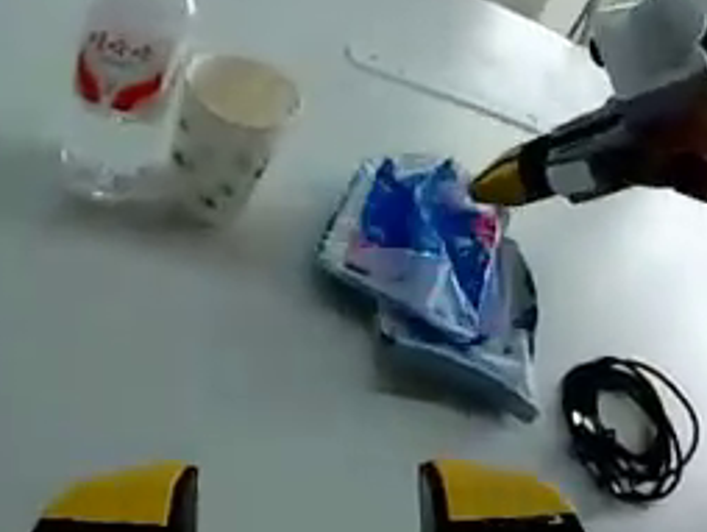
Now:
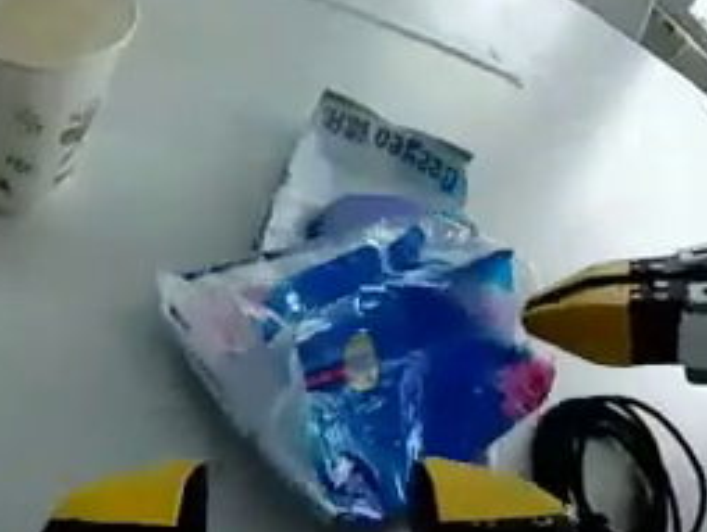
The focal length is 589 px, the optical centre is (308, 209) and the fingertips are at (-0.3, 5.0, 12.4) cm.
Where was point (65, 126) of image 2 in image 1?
[258, 166]
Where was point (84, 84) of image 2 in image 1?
[277, 139]
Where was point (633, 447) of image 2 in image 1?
[639, 398]
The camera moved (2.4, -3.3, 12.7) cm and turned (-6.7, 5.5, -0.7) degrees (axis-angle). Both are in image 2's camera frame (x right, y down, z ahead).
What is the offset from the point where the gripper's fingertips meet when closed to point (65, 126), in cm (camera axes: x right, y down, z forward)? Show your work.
Same point in image 1: (258, 166)
Lens distortion: too large to triangulate
Depth ≈ 18.3 cm
Right of the camera ≈ -8.1 cm
Down from the camera ≈ -2.7 cm
From the fingertips = (right, down, depth) - fingertips = (-8.1, -2.7, 18.3) - (-0.3, 5.0, 12.4) = (-7.8, -7.7, 5.9) cm
Between the fingers? no
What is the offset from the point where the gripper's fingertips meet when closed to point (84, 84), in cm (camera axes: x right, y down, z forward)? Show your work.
Same point in image 1: (277, 139)
Lens distortion: too large to triangulate
Depth ≈ 17.4 cm
Right of the camera ≈ -7.1 cm
Down from the camera ≈ -3.9 cm
From the fingertips = (right, down, depth) - fingertips = (-7.1, -3.9, 17.4) - (-0.3, 5.0, 12.4) = (-6.8, -8.9, 5.0) cm
Between the fingers? no
